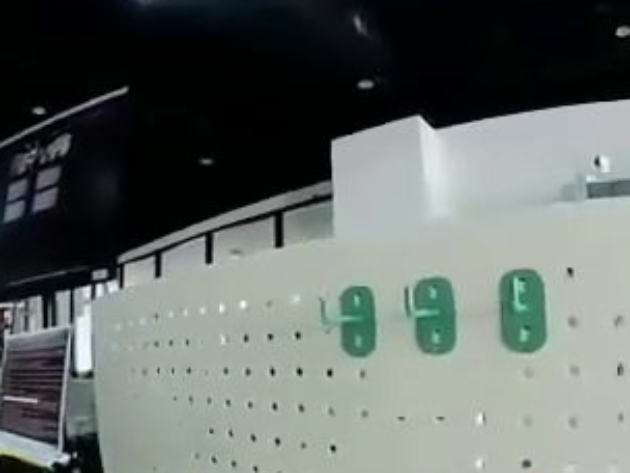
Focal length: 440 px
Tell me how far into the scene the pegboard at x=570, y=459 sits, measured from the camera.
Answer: 18.0 cm
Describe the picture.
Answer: A pale pegboard with three green hook pieces stands in a room with a dark ceiling, with a dark sign and a screen off to the left.
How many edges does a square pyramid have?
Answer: Eight edges
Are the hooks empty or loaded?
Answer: The hooks are empty.
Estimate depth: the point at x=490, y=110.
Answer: 287.3 cm
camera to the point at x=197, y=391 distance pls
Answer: 35.5 cm
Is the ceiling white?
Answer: No, the ceiling is dark.
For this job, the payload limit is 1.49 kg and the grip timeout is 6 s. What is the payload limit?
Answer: The payload limit is 1.49 kg.
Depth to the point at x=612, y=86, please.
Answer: 228.1 cm
